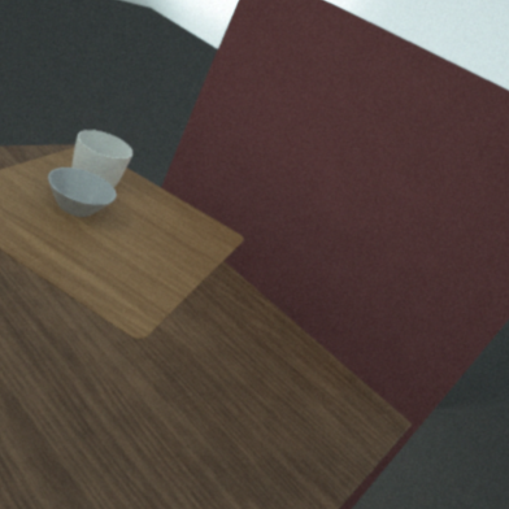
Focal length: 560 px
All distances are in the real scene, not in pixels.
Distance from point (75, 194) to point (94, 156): 3.3 in
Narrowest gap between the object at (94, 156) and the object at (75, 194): 1.2 in
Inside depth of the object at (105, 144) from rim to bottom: 2.8 in
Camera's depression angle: 27 deg
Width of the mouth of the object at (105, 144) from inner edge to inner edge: 4.2 in
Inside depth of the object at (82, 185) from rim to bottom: 1.5 in
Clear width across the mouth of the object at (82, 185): 4.6 in
